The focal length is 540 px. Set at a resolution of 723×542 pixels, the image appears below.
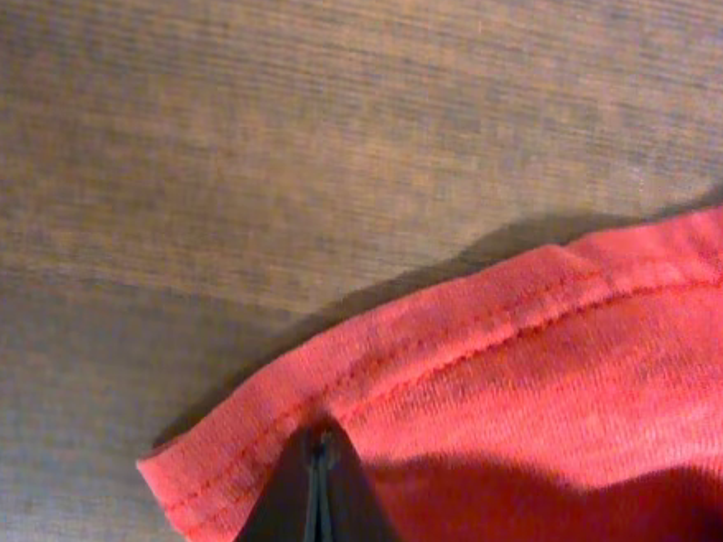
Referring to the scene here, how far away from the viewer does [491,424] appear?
0.10 metres

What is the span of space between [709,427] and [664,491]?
1.6 centimetres

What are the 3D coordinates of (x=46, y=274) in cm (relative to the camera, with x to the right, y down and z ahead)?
(-5.8, 0.1, 9.5)

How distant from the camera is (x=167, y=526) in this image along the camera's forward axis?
3.88 inches

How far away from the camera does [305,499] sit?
2.67 inches

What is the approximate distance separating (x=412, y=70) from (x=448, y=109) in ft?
0.03

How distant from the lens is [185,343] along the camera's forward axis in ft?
0.32

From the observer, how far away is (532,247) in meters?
0.11

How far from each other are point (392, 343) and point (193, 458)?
0.140 ft

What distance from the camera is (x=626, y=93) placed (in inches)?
4.32

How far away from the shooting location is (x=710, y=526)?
0.368 ft

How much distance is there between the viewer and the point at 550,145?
0.353 ft

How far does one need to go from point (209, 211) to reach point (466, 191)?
0.05 metres

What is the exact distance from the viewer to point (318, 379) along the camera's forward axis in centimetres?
10.0

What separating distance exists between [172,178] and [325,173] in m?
0.03

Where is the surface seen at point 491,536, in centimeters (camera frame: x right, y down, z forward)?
(2.5, 5.2, 10.7)

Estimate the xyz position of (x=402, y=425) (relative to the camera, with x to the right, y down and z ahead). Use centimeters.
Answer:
(0.7, 2.9, 10.1)

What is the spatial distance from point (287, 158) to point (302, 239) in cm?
1.6
